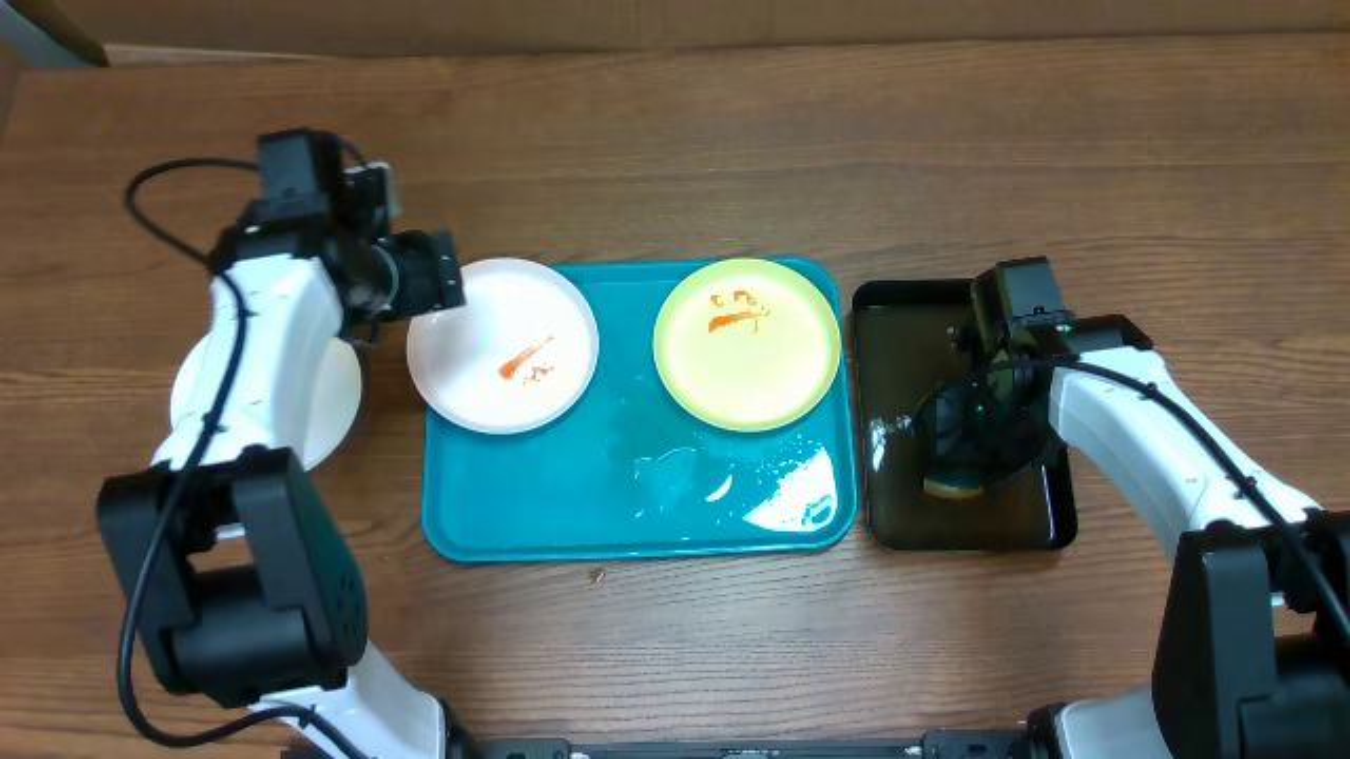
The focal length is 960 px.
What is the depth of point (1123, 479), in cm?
55.2
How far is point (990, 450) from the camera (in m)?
0.776
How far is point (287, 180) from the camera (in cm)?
67.3
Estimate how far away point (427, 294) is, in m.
0.791
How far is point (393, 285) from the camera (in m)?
0.772
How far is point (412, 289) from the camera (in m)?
0.792
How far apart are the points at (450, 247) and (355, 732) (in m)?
0.401
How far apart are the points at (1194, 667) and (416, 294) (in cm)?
60.5
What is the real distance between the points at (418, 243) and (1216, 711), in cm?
63.4
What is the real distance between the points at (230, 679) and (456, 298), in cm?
39.8
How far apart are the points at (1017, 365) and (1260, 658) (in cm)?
24.6
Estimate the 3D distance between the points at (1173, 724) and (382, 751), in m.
0.458
